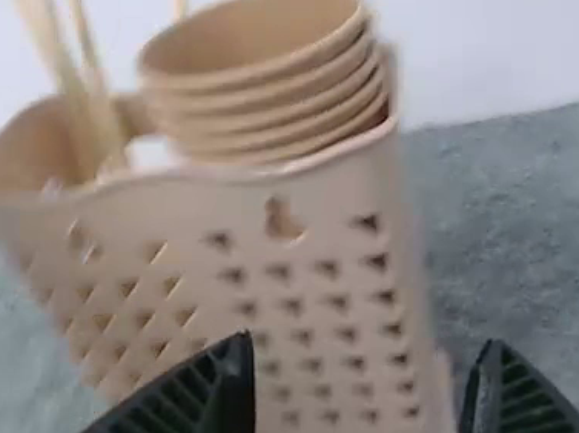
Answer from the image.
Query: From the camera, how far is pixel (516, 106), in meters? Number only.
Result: 0.480
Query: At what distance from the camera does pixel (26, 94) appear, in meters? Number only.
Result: 0.556
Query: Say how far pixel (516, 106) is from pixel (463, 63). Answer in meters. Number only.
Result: 0.049
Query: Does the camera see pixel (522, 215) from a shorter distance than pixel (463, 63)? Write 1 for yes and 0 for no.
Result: 1
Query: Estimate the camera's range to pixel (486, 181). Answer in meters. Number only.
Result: 0.396
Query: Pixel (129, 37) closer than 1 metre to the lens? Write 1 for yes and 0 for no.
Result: 1
